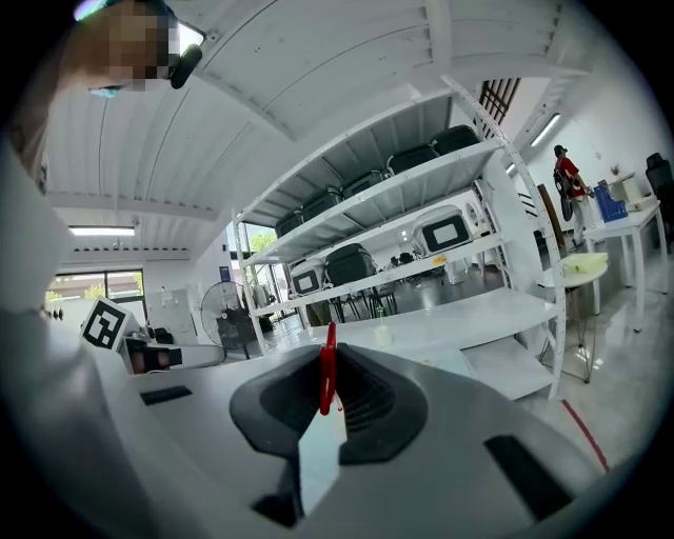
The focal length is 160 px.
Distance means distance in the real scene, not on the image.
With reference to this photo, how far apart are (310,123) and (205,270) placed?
14.052 ft

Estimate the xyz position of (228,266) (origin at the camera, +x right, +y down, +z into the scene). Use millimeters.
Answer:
(-3320, 14, 4270)

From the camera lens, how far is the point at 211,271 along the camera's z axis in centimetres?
374.0

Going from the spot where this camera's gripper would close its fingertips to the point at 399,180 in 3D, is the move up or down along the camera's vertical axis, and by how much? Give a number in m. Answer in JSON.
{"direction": "up", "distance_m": 0.468}

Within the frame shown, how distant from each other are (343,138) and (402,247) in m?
5.136

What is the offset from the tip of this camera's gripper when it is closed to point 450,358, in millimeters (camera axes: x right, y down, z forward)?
(438, 300, 377)

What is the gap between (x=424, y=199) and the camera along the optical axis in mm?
1075

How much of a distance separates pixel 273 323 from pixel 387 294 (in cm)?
411.2

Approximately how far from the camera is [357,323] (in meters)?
1.374

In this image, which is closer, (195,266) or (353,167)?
(353,167)

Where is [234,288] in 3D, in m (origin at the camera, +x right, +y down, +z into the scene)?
(-1.281, 0.280, 1.763)

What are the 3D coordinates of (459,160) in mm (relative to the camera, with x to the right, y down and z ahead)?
(579, -503, 560)

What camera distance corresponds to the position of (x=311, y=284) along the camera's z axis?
1.130 m

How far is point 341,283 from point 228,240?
5.093 metres

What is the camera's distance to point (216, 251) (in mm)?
4068

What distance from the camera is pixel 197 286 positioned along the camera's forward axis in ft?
10.546

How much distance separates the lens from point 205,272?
3.590 metres

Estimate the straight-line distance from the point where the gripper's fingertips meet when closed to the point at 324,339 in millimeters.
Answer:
1172

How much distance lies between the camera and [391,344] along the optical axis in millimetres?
795

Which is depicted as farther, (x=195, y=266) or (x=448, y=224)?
(x=195, y=266)

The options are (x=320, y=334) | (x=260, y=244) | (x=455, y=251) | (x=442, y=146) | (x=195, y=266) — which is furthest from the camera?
(x=260, y=244)

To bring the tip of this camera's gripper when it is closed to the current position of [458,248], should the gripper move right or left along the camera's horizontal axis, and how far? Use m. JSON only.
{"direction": "right", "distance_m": 0.534}

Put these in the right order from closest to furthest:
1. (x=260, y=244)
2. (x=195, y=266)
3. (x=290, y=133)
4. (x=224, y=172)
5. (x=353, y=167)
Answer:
(x=353, y=167) < (x=290, y=133) < (x=224, y=172) < (x=195, y=266) < (x=260, y=244)

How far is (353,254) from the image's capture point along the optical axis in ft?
3.368

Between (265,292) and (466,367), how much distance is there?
528.8 centimetres

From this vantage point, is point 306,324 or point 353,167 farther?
point 306,324

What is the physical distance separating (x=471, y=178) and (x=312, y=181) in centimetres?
118.7
